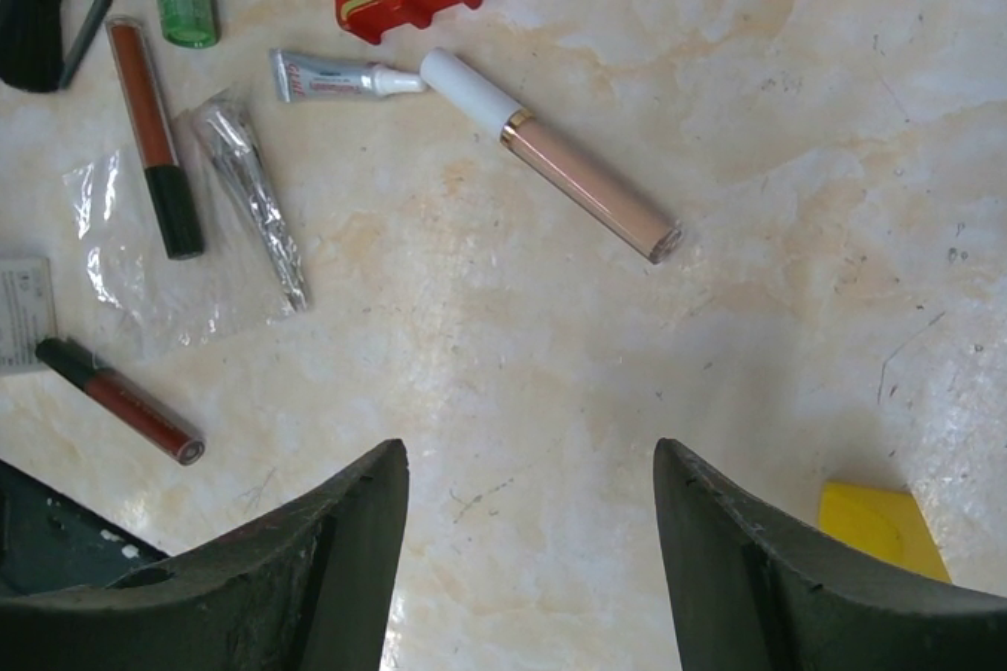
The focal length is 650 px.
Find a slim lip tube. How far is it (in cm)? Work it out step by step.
Location: (588, 182)
Edges: (427, 55), (673, 250)
Apparent span = sqrt((673 - 427)^2 + (250 - 55)^2) = 314 px
True span: about 10.5 cm
Distance = focal length * true span / apparent span = 650 * 10.5 / 314 = 21.7 cm
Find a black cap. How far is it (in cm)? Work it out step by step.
Location: (164, 177)
Edges: (162, 165), (189, 258)
Apparent span = sqrt((189 - 162)^2 + (258 - 165)^2) = 97 px
True span: about 4.1 cm
Distance = focal length * true span / apparent span = 650 * 4.1 / 97 = 27.5 cm
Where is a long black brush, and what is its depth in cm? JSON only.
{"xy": [20, 33], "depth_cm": 29.2}
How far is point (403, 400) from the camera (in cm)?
25.0
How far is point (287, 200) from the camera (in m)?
0.259
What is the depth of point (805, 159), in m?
0.187
